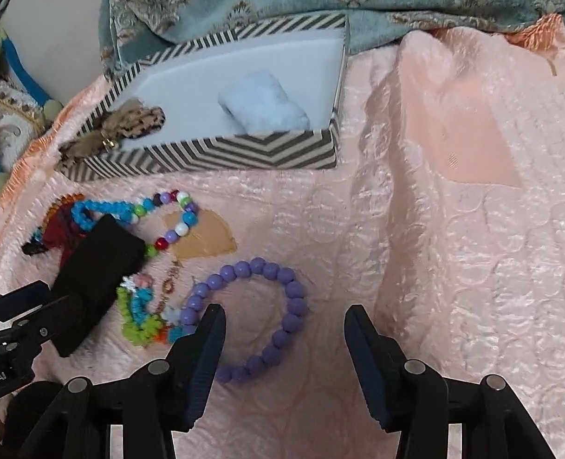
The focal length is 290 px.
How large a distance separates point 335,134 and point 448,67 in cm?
18.5

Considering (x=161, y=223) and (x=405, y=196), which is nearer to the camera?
(x=405, y=196)

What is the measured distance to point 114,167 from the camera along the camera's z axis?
24.1 centimetres

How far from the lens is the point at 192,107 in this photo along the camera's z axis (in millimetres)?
285

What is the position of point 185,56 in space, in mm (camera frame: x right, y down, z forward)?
(-141, -257, 350)

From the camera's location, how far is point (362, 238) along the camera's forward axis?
0.153m

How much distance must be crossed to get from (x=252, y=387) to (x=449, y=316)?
0.328 ft

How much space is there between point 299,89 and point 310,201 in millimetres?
133

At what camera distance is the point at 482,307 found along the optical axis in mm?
114

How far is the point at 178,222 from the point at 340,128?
142 mm

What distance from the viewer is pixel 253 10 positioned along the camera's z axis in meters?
0.326

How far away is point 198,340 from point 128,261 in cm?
10.3

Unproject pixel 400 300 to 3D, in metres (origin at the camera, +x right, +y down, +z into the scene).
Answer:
(0.052, 0.031, 0.116)

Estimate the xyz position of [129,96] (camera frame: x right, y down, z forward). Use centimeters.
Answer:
(-23.3, -20.7, 36.1)

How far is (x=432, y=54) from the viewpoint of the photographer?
0.227 metres

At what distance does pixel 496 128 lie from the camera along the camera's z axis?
0.568ft

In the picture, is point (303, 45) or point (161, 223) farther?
point (303, 45)

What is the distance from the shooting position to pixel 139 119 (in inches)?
11.15

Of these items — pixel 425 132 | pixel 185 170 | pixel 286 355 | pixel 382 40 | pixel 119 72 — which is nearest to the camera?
pixel 286 355

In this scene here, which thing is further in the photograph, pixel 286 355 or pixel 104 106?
pixel 104 106

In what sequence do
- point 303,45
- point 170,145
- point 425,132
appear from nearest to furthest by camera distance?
point 425,132
point 170,145
point 303,45

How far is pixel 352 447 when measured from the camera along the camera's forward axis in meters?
0.094

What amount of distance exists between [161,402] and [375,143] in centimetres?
19.1
